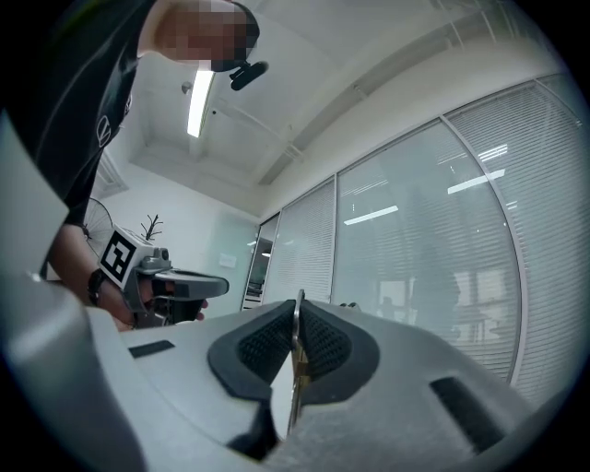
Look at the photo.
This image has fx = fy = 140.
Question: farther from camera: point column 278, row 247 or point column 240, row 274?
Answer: point column 240, row 274

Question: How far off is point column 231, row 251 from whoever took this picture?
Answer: around 8.4 ft

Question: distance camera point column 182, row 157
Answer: around 8.0 ft

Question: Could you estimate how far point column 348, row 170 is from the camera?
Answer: around 4.3 ft

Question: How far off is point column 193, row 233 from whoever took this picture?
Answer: around 7.3 ft

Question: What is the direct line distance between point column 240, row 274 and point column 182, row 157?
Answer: around 9.7 ft

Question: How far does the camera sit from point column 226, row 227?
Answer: around 8.6 ft

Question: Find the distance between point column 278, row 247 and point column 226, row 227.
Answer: around 4.6 ft

